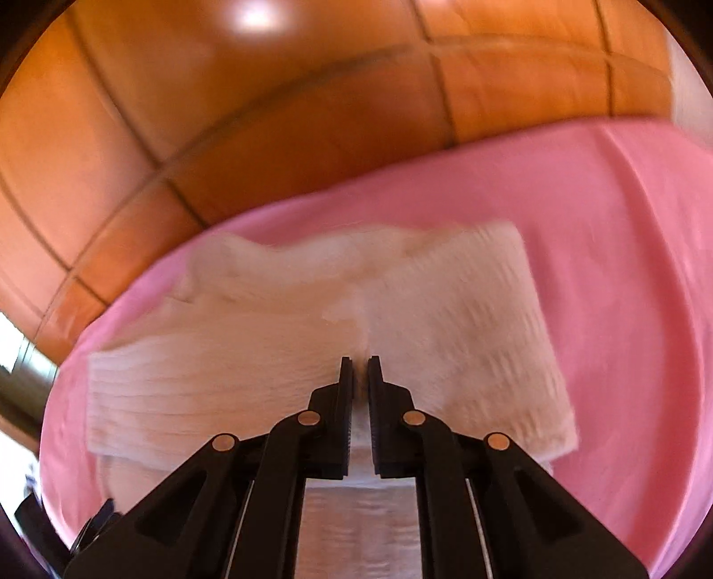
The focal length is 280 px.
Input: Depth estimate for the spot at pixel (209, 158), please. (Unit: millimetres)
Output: ~293 mm
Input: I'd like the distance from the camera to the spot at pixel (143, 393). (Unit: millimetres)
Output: ~174 mm
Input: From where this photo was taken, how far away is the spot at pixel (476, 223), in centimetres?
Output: ~19.5 cm
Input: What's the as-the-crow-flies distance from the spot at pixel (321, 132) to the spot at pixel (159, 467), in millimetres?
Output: ~381 mm
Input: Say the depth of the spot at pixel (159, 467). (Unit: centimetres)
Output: ~13.2 cm
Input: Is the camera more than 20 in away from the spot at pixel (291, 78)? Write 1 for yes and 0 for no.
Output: 0
